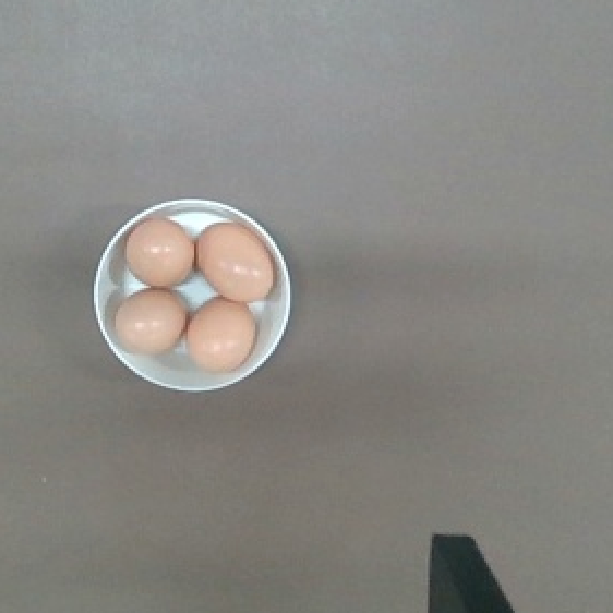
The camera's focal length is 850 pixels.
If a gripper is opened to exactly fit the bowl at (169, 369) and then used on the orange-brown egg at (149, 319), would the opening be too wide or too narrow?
too wide

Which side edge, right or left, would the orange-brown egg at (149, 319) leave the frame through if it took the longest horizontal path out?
right

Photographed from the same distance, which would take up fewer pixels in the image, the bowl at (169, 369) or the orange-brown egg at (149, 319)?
the orange-brown egg

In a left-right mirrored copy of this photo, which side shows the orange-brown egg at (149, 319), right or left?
right

